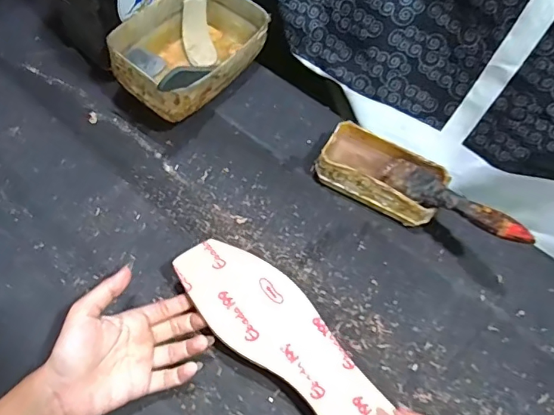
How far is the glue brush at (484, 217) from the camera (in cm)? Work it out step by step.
Opposite edges: (391, 160), (532, 244)
Actual size across the view ≈ 15.7 cm
Size in the image = √((532 − 391)² + (244 − 160)²) = 164 px
Focal length ≈ 480 px
Distance from the camera = focal length × actual size / size in the image = 480 × 15.7 / 164 = 46.0 cm
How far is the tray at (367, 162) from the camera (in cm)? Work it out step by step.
Opposite edges: (319, 152), (436, 210)
Actual size across the view ≈ 13.9 cm
Size in the image = √((436 − 319)² + (210 − 152)²) = 131 px
Distance from the camera = focal length × actual size / size in the image = 480 × 13.9 / 131 = 50.9 cm
